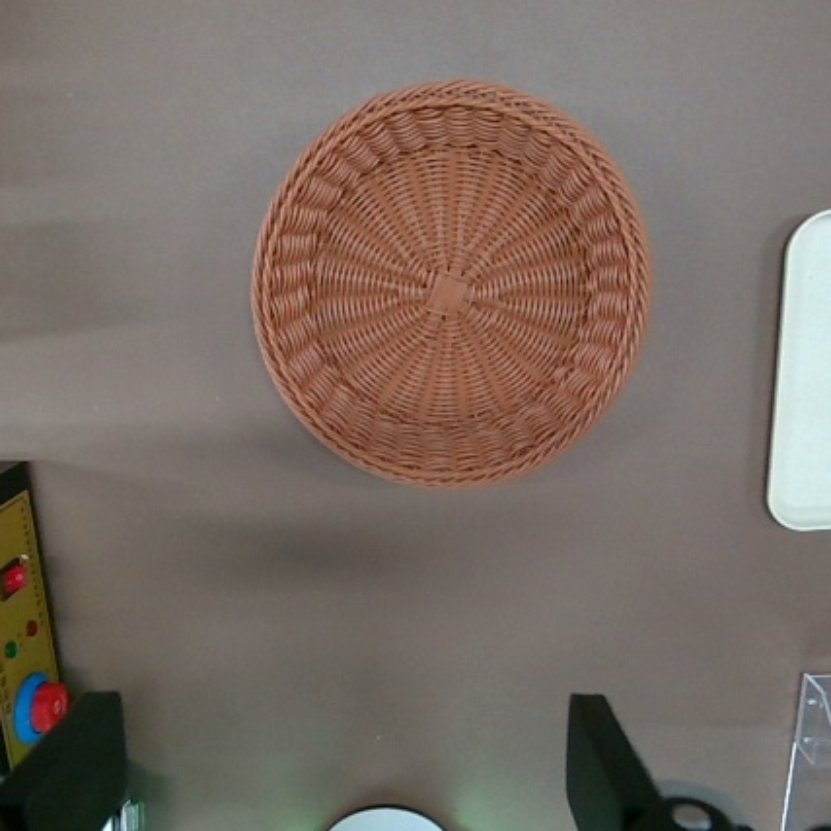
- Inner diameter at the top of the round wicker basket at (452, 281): 27.6 cm
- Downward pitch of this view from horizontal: 77 deg
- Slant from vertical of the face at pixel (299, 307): 39 deg
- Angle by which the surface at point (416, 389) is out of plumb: 90 deg
